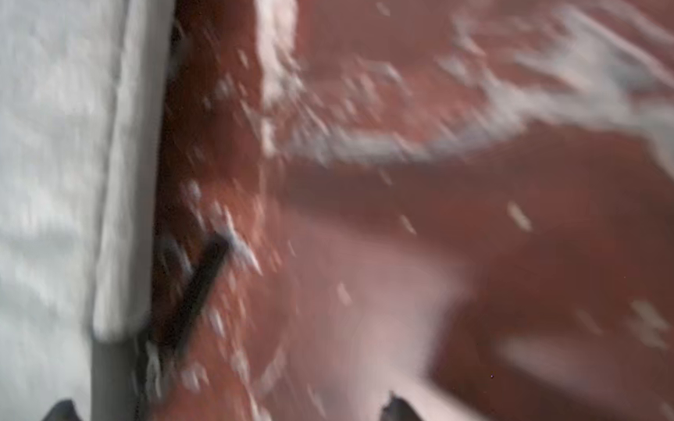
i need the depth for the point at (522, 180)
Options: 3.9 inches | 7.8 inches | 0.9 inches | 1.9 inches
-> 3.9 inches
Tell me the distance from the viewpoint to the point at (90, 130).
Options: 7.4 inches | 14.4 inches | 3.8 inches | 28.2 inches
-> 3.8 inches
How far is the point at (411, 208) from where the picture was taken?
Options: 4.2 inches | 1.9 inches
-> 4.2 inches
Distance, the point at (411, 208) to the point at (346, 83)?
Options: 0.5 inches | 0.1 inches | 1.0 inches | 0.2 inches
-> 1.0 inches
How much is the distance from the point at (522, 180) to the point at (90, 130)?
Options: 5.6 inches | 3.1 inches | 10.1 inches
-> 3.1 inches
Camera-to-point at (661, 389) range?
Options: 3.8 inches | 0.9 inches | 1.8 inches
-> 3.8 inches
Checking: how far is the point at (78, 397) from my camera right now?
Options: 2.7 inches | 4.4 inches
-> 4.4 inches
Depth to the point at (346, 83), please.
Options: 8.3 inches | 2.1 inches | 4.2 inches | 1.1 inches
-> 4.2 inches
